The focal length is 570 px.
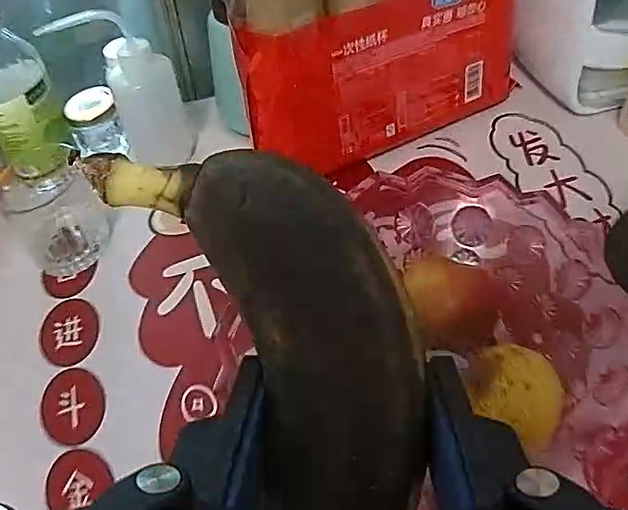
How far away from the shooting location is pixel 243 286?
0.117m

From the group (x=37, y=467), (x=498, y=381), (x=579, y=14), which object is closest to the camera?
(x=498, y=381)

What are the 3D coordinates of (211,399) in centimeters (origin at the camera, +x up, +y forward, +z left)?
(-10.1, 38.5, 7.2)

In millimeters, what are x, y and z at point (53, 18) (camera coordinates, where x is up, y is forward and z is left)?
(247, 524, 281)

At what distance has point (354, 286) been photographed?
0.109 meters

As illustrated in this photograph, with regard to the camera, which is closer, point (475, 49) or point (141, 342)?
point (141, 342)

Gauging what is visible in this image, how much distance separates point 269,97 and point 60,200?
213mm

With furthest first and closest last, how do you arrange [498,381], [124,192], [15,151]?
1. [15,151]
2. [498,381]
3. [124,192]

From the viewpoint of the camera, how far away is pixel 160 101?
0.490 metres

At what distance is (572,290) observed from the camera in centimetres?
36.7

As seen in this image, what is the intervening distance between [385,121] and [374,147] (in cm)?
2.7

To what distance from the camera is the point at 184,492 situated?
7.6 centimetres

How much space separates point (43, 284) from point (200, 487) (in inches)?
17.37

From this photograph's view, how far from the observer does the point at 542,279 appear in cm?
38.4

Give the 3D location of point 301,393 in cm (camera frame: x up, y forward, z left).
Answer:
(-2.6, 10.5, 0.3)

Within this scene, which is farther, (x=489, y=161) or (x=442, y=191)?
(x=489, y=161)

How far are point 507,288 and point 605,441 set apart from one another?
13.6 cm

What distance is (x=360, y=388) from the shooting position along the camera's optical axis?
103mm

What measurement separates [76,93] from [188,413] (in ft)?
1.208

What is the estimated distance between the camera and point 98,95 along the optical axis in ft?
1.708

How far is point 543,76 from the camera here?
0.549 meters

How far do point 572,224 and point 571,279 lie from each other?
0.126 feet

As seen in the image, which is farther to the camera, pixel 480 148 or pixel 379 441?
pixel 480 148
